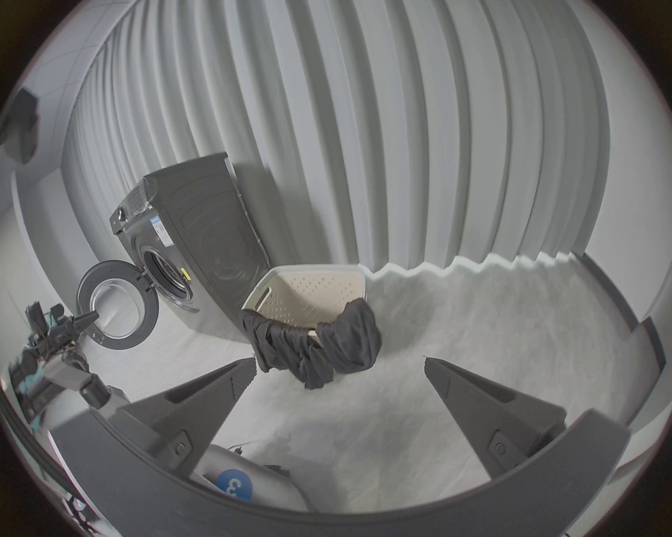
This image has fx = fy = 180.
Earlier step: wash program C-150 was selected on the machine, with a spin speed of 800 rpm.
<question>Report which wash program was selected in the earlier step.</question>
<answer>Wash program C-150 was selected.</answer>
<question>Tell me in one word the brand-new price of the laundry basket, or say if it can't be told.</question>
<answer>Unknown</answer>
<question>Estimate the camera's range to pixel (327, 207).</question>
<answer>Roughly 90.0 centimetres.</answer>
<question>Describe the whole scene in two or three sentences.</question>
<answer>A dark grey front-loading washing machine with its round door open stands against a pale pleated curtain. Next to it on the light floor is a cream laundry basket with dark cloth hanging over its edge. Two dark gripper jaws reach in from the bottom of the view, and parts of other robotic equipment appear at the left.</answer>
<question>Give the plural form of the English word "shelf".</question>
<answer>Shelves</answer>
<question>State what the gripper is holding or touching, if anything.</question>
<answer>Nothing; its jaws are open</answer>
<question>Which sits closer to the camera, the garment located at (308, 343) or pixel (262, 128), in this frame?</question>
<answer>The garment located at (308, 343).</answer>
